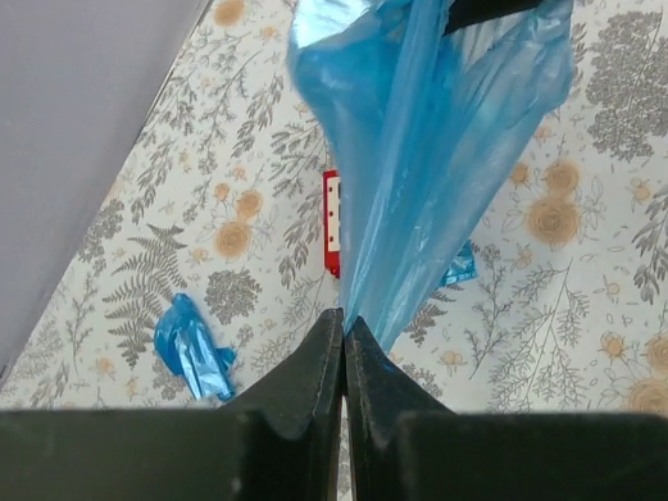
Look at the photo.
The camera sees the spot at pixel x=162, y=63 at a depth of 0.625 m.
The Euclidean distance from the spot at pixel x=259, y=145 to the spot at pixel x=414, y=332 measures 0.264 m.
The depth of the spot at pixel x=414, y=332 is 0.454 m.
